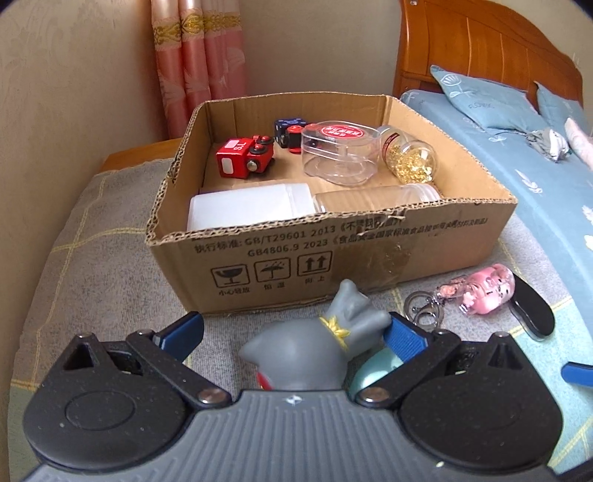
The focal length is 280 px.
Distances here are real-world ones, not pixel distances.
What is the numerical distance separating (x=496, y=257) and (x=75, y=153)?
0.536 metres

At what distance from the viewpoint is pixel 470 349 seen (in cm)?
7.7

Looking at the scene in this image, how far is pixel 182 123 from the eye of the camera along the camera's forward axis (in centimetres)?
59.2

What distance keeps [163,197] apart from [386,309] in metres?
0.168

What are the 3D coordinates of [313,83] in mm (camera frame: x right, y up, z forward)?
(98, 797, 1160)

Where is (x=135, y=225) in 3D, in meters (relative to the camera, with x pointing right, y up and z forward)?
(-0.155, 0.023, 0.241)

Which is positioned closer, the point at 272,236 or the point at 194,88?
the point at 272,236

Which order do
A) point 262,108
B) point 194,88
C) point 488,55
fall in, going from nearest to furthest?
point 262,108, point 194,88, point 488,55

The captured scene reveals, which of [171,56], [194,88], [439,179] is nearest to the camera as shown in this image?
[439,179]

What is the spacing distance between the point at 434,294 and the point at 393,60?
137.4 centimetres

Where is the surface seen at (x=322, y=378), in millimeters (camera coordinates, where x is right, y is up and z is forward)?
(13, -56, 109)

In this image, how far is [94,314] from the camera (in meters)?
0.176

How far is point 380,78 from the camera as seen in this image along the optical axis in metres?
1.154

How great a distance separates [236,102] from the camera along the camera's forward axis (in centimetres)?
30.2

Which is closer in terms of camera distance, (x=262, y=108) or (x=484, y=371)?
(x=484, y=371)

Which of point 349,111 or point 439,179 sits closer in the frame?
point 439,179

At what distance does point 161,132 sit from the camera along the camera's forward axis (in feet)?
2.067

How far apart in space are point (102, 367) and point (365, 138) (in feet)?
0.873

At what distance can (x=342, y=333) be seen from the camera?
121 mm

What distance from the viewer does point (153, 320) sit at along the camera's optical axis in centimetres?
17.8

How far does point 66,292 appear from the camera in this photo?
0.616 feet

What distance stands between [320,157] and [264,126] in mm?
123

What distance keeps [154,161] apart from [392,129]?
0.299m
